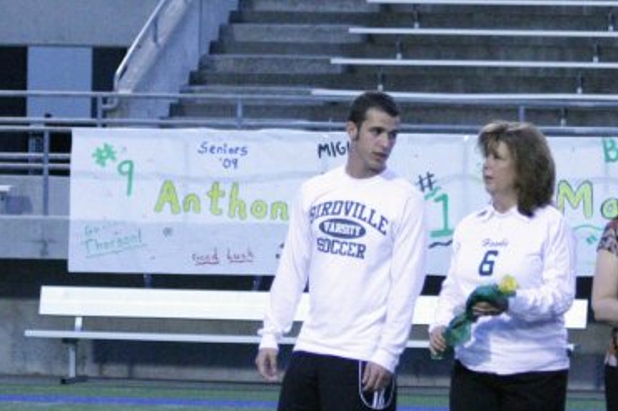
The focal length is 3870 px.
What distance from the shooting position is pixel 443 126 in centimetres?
3546

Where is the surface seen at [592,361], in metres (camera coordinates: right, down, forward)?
(2.47, 1.36, 33.74)

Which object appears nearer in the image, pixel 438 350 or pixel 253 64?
pixel 438 350

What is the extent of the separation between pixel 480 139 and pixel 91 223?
61.5 ft

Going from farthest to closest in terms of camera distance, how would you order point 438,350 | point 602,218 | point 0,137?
point 0,137 > point 602,218 > point 438,350

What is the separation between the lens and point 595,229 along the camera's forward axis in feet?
106

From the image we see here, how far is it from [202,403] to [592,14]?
11.6m

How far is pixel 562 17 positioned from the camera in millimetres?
41302

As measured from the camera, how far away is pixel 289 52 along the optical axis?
41.2 meters

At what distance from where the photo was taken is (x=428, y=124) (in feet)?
122

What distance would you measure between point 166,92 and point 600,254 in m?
25.0

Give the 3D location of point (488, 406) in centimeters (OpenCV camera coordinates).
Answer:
(67, 75, 1440)

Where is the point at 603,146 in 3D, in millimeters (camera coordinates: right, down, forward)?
(2478, -498, 32523)

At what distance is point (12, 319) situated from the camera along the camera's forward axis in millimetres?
34484

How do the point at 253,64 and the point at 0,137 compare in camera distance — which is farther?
the point at 0,137

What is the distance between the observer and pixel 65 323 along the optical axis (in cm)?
3434

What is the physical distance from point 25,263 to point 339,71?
6713 millimetres

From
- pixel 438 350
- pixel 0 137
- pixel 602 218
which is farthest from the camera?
pixel 0 137

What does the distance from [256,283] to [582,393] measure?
120 inches

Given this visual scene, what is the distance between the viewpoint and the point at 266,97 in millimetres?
35858

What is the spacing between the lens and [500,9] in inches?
1635

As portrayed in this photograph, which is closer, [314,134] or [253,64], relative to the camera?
[314,134]

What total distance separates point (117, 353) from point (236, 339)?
2166 millimetres
